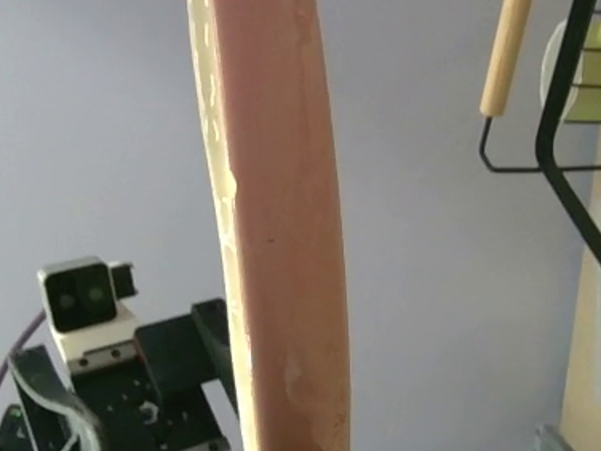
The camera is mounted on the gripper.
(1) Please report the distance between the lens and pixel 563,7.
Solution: ~750 mm.
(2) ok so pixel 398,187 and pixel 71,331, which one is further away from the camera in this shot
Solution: Pixel 398,187.
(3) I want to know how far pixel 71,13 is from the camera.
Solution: ~724 mm.
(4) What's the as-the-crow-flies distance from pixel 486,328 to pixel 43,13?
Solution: ~595 mm.
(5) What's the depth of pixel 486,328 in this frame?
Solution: ~824 mm.
